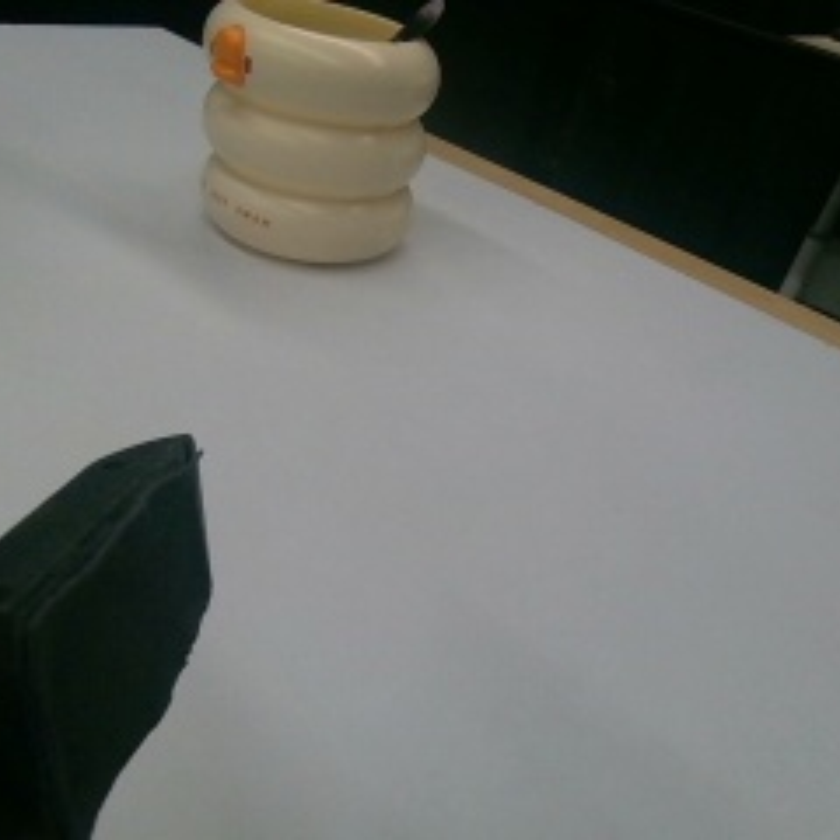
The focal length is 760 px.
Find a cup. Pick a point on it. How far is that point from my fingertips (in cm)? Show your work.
Where the fingertips would meet: at (520, 464), depth ≈ 11.2 cm
Cup: at (316, 134), depth ≈ 31.9 cm
Ahead = object depth - fingertip depth = 31.9 - 11.2 = 20.7 cm
Right of the fingertips ≈ -6.9 cm
Down from the fingertips ≈ -12.6 cm
Straight-line distance = √(ahead² + right² + down²) = √(20.7² + (-6.9)² + (-12.6)²) = 25.2 cm
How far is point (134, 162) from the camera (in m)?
0.409
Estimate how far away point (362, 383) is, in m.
0.290
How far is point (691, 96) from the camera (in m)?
1.520
